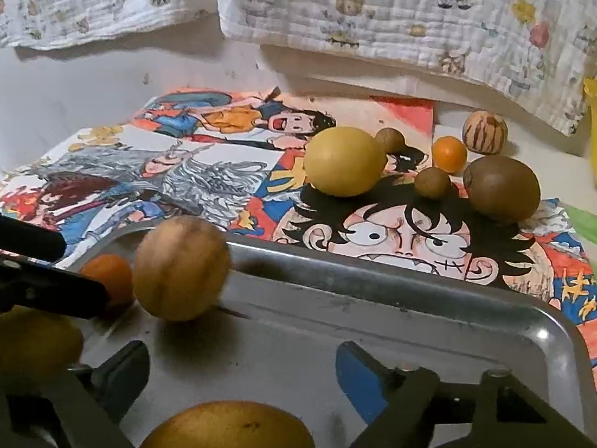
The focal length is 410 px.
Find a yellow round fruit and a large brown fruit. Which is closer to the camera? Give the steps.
Yellow round fruit: at (345, 162), depth ≈ 28.3 cm
Large brown fruit: at (182, 262), depth ≈ 18.9 cm
Depths: 18.9 < 28.3
Answer: large brown fruit
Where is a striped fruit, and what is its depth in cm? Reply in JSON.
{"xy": [486, 132], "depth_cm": 34.7}
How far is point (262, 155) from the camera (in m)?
0.378
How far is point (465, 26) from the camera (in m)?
0.331
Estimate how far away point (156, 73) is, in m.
0.561
